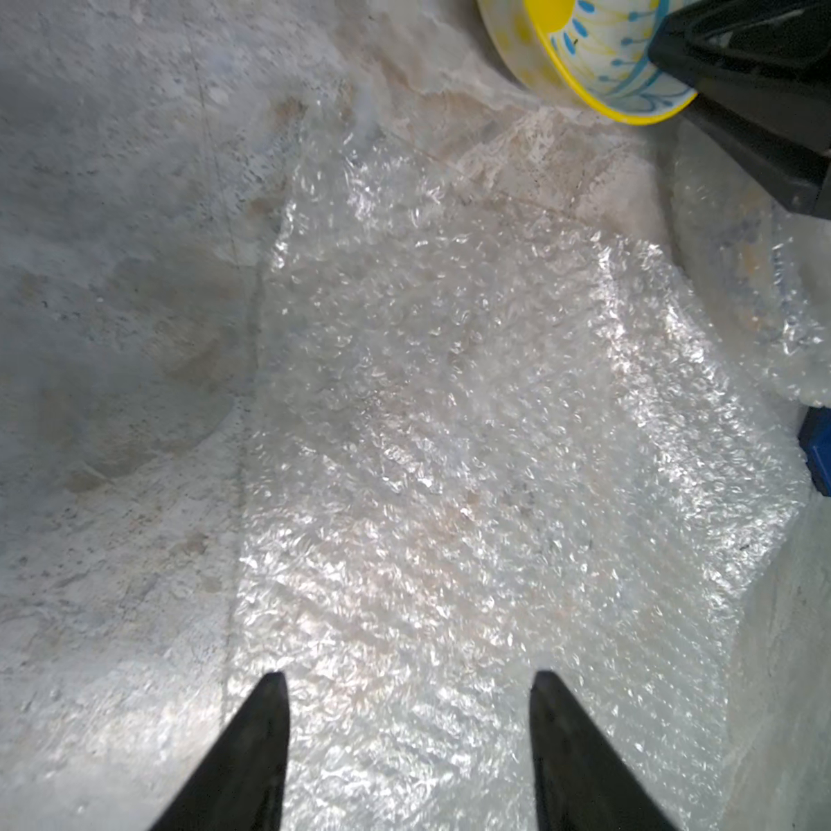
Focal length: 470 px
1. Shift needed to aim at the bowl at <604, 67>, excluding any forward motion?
8.7 cm to the right and 12.6 cm up.
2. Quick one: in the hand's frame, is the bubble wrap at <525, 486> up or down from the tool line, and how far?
Move the gripper 3.1 cm down.
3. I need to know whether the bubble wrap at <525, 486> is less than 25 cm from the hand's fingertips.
Yes.
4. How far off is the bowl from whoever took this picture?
The camera is 20.7 cm from the bowl.
